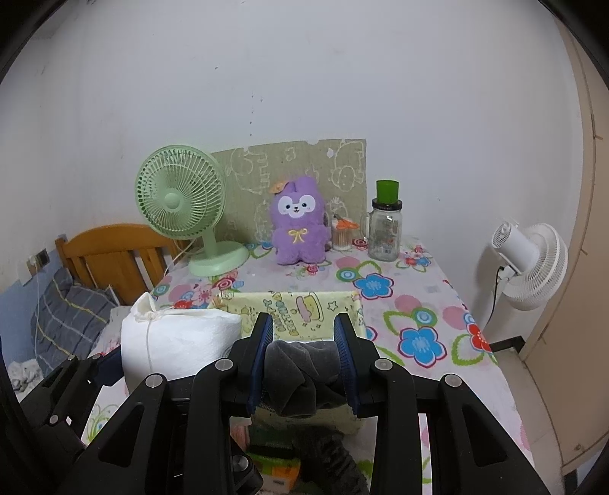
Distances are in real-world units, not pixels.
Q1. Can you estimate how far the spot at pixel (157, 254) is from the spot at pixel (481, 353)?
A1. 940 millimeters

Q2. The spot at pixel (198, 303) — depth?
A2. 462 millimeters

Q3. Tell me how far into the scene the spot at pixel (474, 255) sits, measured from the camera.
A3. 666 millimeters

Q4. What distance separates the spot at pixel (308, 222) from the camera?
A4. 546 millimeters

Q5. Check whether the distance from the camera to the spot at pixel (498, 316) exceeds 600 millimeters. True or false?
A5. True

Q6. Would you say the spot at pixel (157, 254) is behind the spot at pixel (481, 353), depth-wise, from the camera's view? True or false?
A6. True

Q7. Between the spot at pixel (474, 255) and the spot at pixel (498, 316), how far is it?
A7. 466 millimeters

